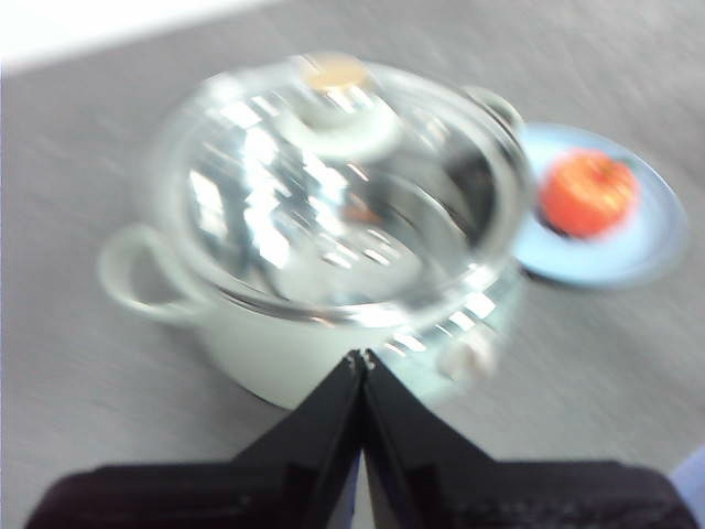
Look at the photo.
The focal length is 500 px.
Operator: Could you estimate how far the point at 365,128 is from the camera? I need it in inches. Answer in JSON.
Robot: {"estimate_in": 11.4}
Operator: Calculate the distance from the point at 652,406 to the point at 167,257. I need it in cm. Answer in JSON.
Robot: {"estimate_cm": 36.4}
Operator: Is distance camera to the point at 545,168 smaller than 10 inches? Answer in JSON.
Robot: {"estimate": false}
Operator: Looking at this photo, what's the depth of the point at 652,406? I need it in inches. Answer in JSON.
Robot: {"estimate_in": 14.9}
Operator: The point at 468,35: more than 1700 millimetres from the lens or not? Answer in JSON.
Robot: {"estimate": false}
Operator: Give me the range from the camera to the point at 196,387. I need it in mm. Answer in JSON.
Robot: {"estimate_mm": 392}
